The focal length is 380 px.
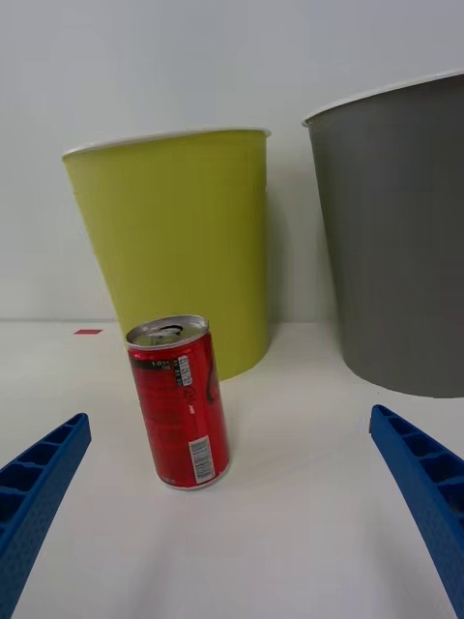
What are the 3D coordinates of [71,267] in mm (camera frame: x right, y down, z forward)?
(-257, -69, 608)

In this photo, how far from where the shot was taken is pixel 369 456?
254 mm

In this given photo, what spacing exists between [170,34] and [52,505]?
496 millimetres

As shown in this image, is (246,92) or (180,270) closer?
(180,270)

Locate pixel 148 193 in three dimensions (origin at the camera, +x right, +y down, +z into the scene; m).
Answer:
(-0.066, -0.094, 0.305)

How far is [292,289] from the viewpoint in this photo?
0.502 m

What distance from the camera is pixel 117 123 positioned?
0.494 meters

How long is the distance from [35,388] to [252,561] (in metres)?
0.323

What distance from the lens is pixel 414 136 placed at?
239 millimetres

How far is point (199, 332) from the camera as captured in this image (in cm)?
22.5

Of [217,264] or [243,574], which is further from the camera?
[217,264]

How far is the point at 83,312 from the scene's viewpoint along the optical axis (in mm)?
634

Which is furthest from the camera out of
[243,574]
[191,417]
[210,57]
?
[210,57]

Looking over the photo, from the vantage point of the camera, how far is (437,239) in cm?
26.1

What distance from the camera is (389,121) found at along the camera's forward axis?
0.795ft

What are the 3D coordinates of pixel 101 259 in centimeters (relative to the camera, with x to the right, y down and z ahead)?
(-12.4, -4.9, 36.3)

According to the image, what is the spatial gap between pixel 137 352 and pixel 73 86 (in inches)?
17.70

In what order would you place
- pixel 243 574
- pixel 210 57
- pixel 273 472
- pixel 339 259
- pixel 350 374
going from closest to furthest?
pixel 243 574, pixel 273 472, pixel 339 259, pixel 350 374, pixel 210 57

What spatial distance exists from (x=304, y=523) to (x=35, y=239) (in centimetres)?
58.4

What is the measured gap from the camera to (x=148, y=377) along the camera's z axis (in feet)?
0.714

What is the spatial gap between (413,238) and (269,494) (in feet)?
0.653

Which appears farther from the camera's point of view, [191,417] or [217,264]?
[217,264]

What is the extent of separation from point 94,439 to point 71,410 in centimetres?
6.5
